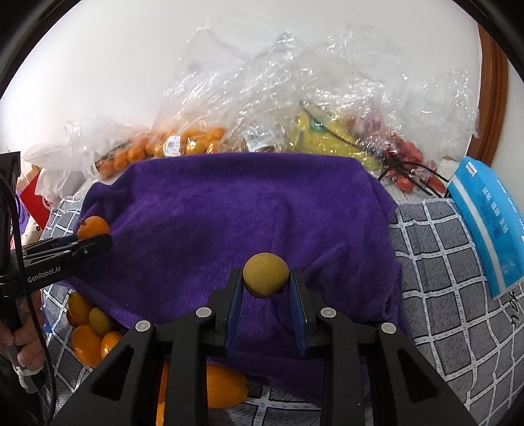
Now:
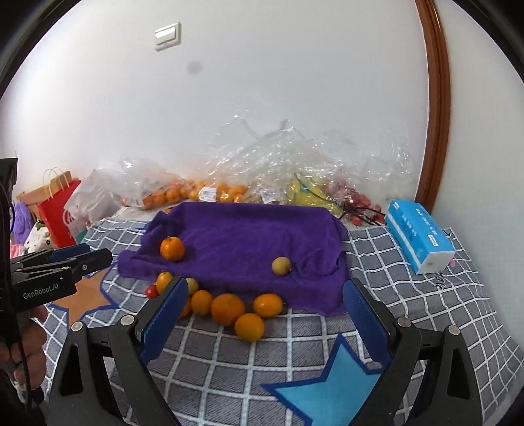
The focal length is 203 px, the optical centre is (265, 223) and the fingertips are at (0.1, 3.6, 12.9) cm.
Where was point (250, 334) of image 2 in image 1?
out of view
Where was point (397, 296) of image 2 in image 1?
[468, 354]
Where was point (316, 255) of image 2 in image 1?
[338, 260]
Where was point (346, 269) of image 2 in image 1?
[399, 304]
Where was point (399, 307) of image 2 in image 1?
[467, 377]
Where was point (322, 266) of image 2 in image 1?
[349, 288]
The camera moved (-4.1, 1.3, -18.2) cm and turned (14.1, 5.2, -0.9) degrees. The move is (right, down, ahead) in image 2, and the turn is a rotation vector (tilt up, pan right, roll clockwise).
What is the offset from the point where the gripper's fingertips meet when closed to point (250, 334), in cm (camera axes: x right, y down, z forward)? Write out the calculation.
Same point in image 1: out of view, so can't triangulate
Estimated depth ≈ 20.2 cm
Right of the camera ≈ -1.7 cm
Down from the camera ≈ 12.4 cm
From the fingertips = (right, down, depth) - fingertips = (-1.7, 12.4, 20.2) - (0.1, 3.6, 12.9) = (-1.8, 8.8, 7.3) cm
Between the fingers? no
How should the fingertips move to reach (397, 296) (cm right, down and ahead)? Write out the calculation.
Same point in image 1: (468, 354)
Lens distortion: too large to triangulate
Estimated depth ≈ 23.4 cm
Right of the camera ≈ 19.1 cm
Down from the camera ≈ 10.5 cm
From the fingertips = (right, down, depth) - fingertips = (19.1, 10.5, 23.4) - (0.1, 3.6, 12.9) = (19.0, 6.9, 10.5) cm
Between the fingers? no
